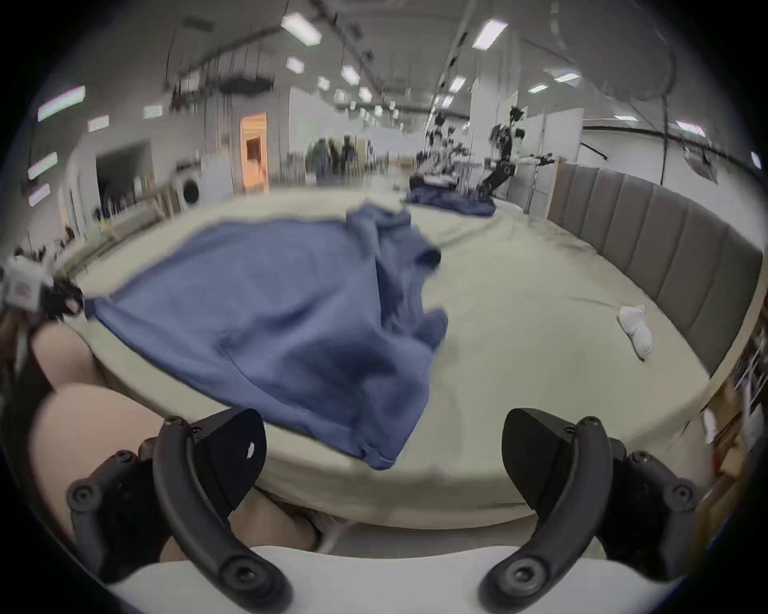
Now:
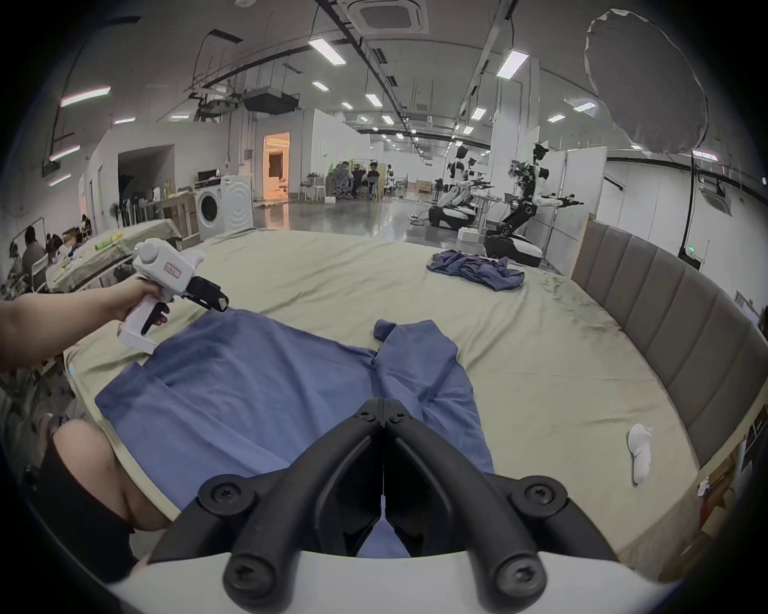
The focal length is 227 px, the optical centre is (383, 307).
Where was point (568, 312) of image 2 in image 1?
[541, 234]
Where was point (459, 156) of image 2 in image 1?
[437, 123]
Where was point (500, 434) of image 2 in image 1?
[471, 287]
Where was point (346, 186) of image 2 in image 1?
[326, 164]
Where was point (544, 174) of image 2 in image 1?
[520, 134]
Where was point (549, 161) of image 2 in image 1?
[526, 125]
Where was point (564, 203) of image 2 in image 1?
[542, 161]
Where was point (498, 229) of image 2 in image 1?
[478, 189]
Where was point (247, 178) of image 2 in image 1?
[225, 162]
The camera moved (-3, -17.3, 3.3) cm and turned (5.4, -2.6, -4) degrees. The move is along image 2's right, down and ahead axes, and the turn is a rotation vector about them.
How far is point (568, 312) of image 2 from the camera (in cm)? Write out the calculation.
Match in image 1: (541, 234)
Lens distortion: too large to triangulate
Estimated depth ~ 61.1 cm
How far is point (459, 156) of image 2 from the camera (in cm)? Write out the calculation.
Match in image 1: (437, 123)
Lens distortion: too large to triangulate
Estimated depth ~ 332.6 cm
